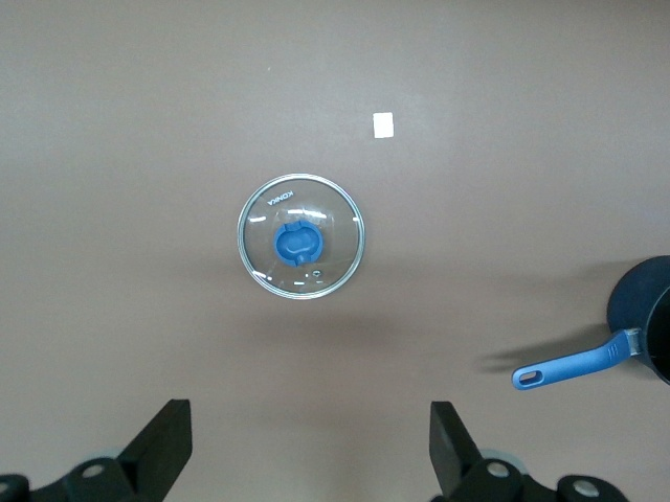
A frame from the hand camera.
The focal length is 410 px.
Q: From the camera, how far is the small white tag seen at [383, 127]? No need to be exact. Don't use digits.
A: Fifty-three centimetres
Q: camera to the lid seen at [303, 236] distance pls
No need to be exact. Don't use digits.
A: Fifty centimetres
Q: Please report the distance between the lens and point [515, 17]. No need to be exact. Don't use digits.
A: Fifty centimetres
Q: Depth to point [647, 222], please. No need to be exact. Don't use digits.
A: Fifty-five centimetres
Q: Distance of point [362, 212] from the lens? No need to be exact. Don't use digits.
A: Fifty-five centimetres
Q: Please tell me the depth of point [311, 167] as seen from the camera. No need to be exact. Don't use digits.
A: Fifty-four centimetres
